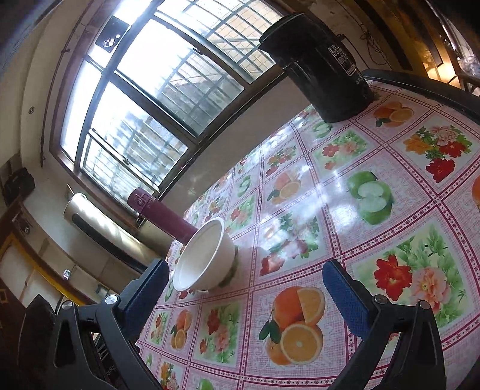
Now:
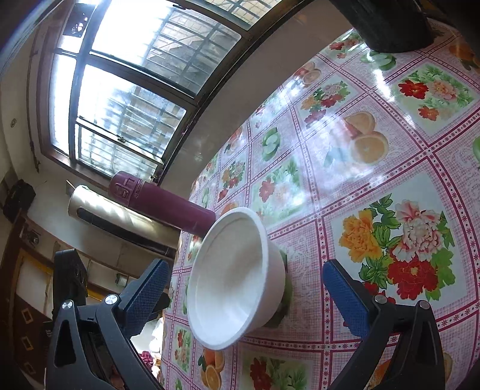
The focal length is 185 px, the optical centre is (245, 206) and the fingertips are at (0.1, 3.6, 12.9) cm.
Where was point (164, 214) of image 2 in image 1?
[166, 223]
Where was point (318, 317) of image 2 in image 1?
[248, 274]
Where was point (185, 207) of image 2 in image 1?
[181, 221]
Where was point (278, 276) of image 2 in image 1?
[228, 252]
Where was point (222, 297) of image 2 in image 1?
[196, 275]
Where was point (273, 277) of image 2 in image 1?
[224, 249]
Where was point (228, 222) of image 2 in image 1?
[208, 227]
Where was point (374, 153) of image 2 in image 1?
[292, 191]
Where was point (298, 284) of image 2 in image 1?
[241, 259]
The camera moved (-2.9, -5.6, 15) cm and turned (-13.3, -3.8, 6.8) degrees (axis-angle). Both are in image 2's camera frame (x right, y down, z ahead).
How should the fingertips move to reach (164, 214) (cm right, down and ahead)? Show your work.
Match in image 1: (166, 223)
Lens distortion: too large to triangulate
Depth by eye ~ 33.6 cm
Right of the camera ~ -15.7 cm
Down from the camera ~ 1.5 cm
From the fingertips = (right, down, depth) - fingertips = (-15.7, 1.5, 33.6) - (0.1, 3.6, 12.9) = (-15.8, -2.1, 20.7) cm
Between the fingers? no
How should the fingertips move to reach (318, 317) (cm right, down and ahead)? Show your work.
Match in image 1: (248, 274)
Lens distortion: too large to triangulate
Depth by eye ~ 12.3 cm
Right of the camera ~ 6.0 cm
Down from the camera ~ 9.1 cm
From the fingertips = (right, down, depth) - fingertips = (6.0, 9.1, 12.3) - (0.1, 3.6, 12.9) = (5.9, 5.5, -0.6) cm
Between the fingers? no
